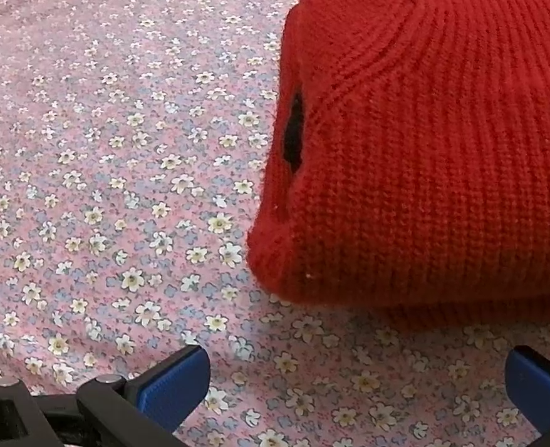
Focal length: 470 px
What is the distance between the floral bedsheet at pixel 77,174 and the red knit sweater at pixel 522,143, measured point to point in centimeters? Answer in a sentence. A string stretched from the floral bedsheet at pixel 77,174 to the red knit sweater at pixel 522,143 would measure 22.4 cm.
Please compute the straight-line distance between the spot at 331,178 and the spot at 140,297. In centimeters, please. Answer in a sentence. A string stretched from the spot at 331,178 to the spot at 140,297 would measure 12.1 cm.
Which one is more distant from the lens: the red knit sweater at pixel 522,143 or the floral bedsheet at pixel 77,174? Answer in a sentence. Comparing how far the red knit sweater at pixel 522,143 and the floral bedsheet at pixel 77,174 are from the camera, the farther is the floral bedsheet.
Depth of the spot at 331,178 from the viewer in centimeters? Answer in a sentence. The estimated depth of the spot at 331,178 from the camera is 11.9 cm.
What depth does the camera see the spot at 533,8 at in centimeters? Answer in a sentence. The estimated depth of the spot at 533,8 from the camera is 15.5 cm.
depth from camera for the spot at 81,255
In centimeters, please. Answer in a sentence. The spot at 81,255 appears at a camera distance of 22.1 cm.
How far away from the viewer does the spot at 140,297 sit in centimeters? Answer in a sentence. In this image, the depth of the spot at 140,297 is roughly 20.3 cm.
